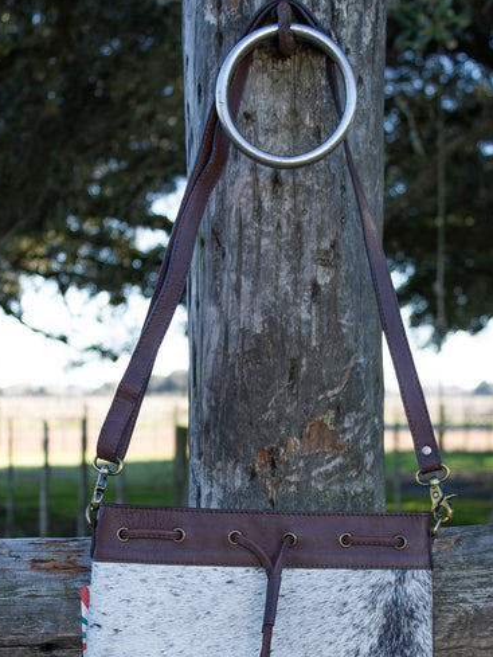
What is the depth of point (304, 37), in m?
1.325
